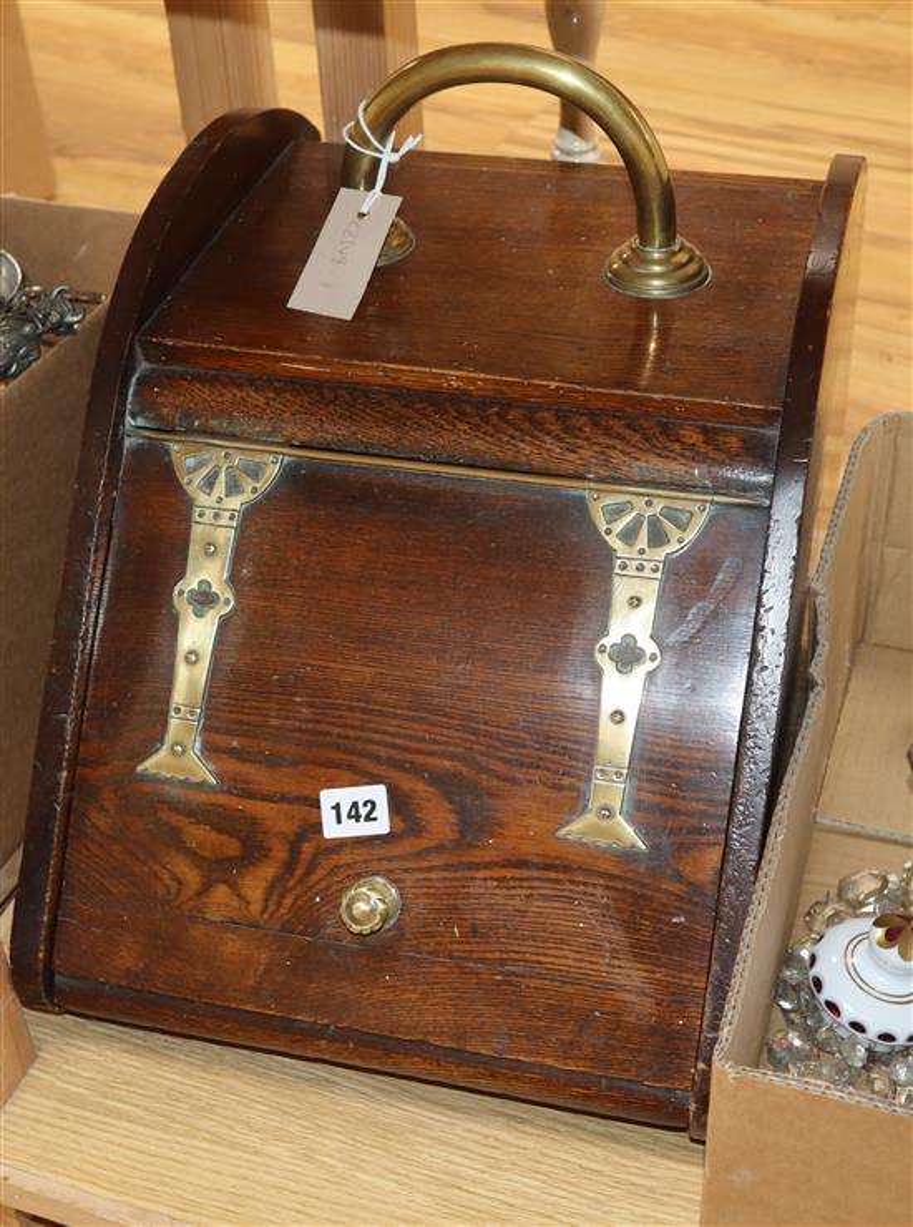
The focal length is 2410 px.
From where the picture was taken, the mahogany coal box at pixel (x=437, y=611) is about 113 centimetres away.
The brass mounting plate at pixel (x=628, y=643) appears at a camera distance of 111 centimetres.
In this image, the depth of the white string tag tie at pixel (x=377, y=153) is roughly 120 centimetres.
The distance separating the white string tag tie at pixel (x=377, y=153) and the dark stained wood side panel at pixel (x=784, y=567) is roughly 30 centimetres.
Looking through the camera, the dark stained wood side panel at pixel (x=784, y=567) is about 108 centimetres away.
